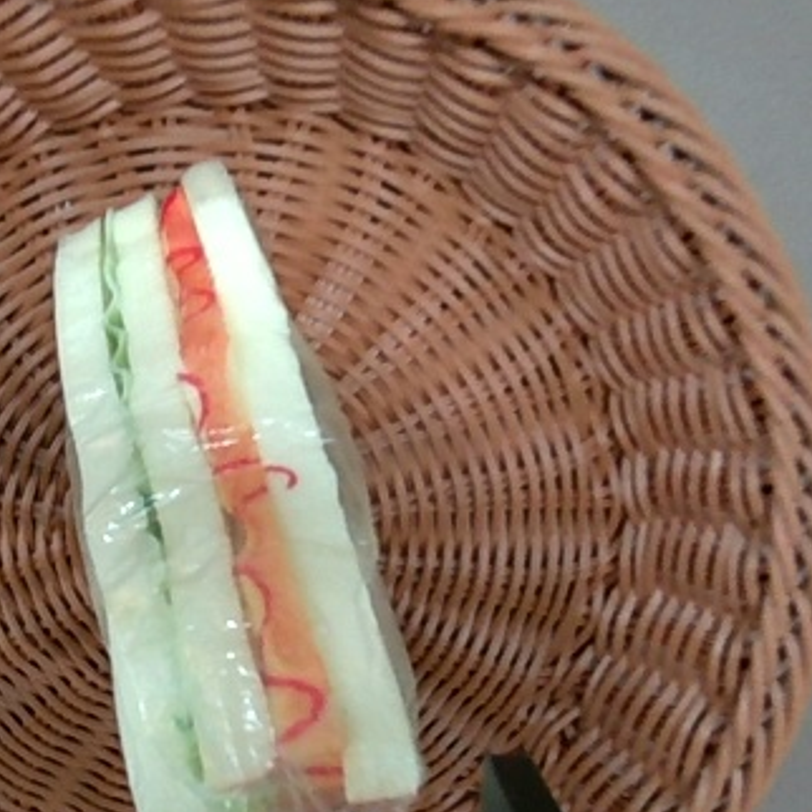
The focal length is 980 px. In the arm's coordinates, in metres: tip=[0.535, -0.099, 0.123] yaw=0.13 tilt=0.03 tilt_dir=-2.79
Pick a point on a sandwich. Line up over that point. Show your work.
Sandwich: at (220, 593)
Going straight down, the gripper lands at: (201, 770)
Error right in the picture ≈ 0.004 m
Error up in the picture ≈ 0.029 m
Picture right, in the arm's axes = (cos(yaw), sin(yaw)) = (cos(0.13), sin(0.13)) = (0.992, 0.130)
Picture up, in the arm's axes = (-sin(yaw), cos(yaw)) = (-0.130, 0.992)
Move = error right × picture right + error up × picture up = 0.004 × (0.992, 0.130) + 0.029 × (-0.130, 0.992) = (0.000, 0.029) m
Goal = tip + move = (0.535, -0.099) + (0.000, 0.029) = (0.535, -0.070) m
Length of the move = √(0.000² + 0.029²) = 0.029 m
Lined up before moving (within 0.02 m)? 0.029 ≥ 0.02, so no
